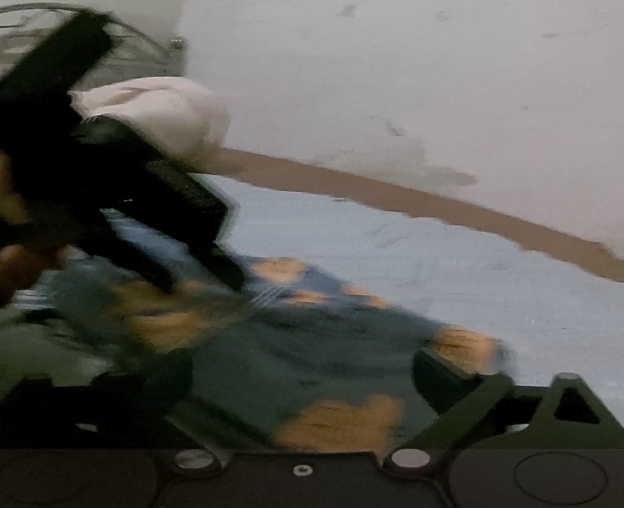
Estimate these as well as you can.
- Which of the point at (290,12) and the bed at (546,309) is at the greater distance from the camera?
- Probably the point at (290,12).
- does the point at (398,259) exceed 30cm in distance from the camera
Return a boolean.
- true
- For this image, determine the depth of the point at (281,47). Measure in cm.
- About 149.9cm from the camera.
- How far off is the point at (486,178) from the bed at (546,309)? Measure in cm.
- About 105.9cm.
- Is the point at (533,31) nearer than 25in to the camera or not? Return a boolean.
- false
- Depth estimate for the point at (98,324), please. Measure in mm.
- Approximately 213mm.
